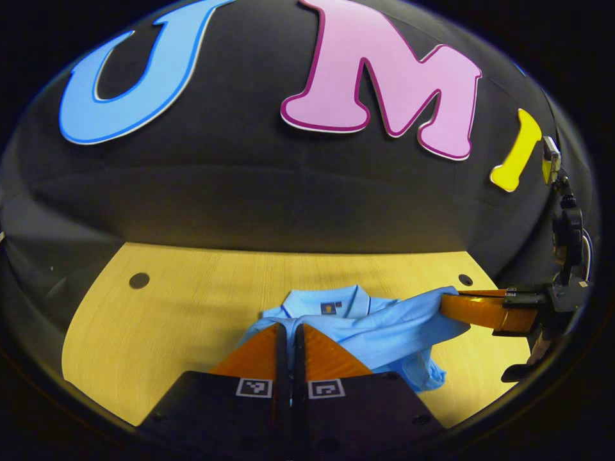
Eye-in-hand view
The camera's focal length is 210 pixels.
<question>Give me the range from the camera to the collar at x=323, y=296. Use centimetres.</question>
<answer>around 38.0 centimetres</answer>
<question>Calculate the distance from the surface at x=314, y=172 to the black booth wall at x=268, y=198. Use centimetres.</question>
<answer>around 8.8 centimetres</answer>
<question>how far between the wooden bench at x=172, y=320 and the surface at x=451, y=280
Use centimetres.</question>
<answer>around 67.2 centimetres</answer>
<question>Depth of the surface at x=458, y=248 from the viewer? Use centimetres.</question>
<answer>around 53.8 centimetres</answer>
